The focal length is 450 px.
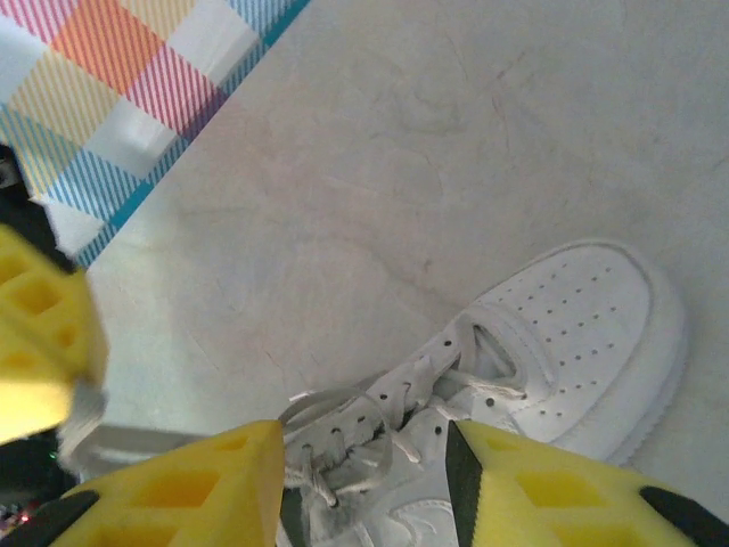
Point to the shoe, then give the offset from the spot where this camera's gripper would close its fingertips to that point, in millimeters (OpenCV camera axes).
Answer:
(570,343), offset (89, -6, 99)

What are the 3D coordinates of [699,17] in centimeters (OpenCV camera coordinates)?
(20.6, -15.6, 26.9)

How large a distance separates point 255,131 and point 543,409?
426 mm

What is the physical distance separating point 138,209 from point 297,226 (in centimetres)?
30.5

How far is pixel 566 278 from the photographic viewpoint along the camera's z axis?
0.670 ft

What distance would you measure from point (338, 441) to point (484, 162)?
221 mm

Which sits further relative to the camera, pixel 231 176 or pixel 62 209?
pixel 62 209

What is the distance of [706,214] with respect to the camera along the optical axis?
0.758 feet

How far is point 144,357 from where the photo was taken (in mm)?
467

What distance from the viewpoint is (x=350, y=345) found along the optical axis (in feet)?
1.075

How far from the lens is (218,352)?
40.5cm

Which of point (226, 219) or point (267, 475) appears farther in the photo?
point (226, 219)

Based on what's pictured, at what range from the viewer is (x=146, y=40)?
0.538 meters

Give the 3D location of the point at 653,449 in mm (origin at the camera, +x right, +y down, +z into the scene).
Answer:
(139, 83, 210)

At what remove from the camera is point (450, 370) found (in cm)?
19.8

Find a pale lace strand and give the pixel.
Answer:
[403, 446]

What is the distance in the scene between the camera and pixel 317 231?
38.9 centimetres

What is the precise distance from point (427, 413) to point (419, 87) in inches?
11.47

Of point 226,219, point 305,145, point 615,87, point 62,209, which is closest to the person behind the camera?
point 615,87
